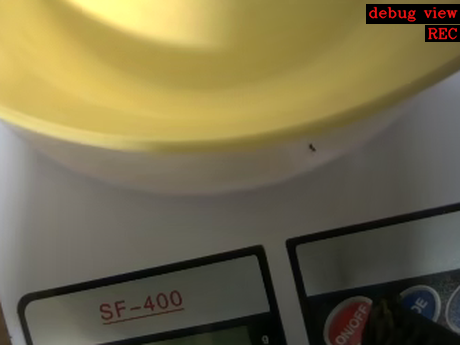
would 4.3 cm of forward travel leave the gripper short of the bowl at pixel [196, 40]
No
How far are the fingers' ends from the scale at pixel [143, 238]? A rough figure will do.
About 3 cm from the scale at pixel [143, 238].
